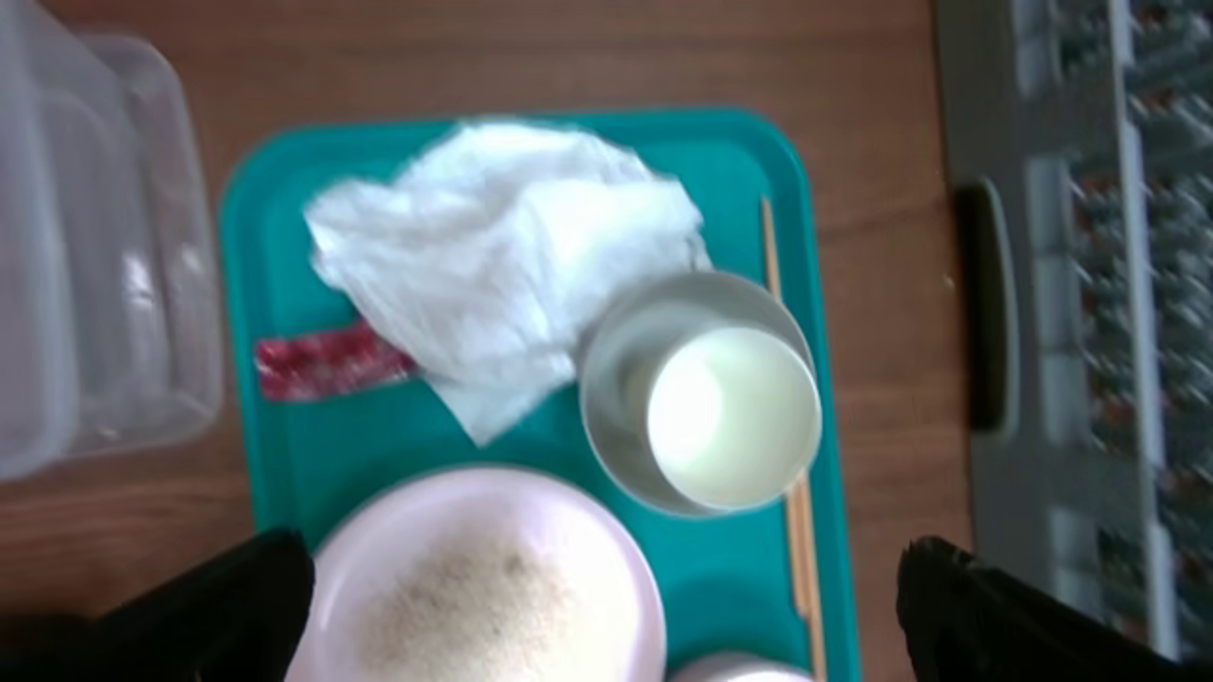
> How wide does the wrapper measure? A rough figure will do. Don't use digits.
Three centimetres
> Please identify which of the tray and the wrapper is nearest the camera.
The wrapper
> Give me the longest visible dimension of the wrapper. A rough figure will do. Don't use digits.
Seven centimetres
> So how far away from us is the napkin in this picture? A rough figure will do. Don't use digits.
Thirty-one centimetres
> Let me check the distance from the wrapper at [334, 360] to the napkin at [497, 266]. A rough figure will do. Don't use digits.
Nine centimetres
